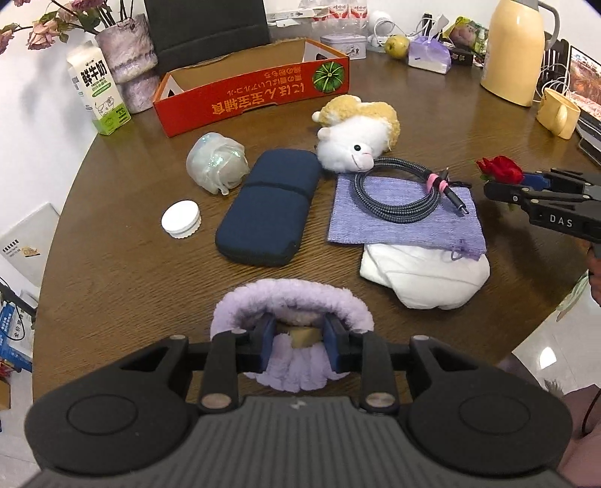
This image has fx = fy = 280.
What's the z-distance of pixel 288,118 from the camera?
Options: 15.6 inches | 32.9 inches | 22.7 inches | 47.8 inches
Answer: 15.6 inches
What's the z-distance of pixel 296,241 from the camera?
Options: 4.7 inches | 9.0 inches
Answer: 9.0 inches
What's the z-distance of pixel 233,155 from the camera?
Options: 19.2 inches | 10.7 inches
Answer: 10.7 inches
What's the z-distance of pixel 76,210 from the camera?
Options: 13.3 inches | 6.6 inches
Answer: 13.3 inches
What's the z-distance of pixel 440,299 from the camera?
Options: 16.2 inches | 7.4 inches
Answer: 7.4 inches
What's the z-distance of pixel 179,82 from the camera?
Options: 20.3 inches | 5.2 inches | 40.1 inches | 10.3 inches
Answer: 20.3 inches
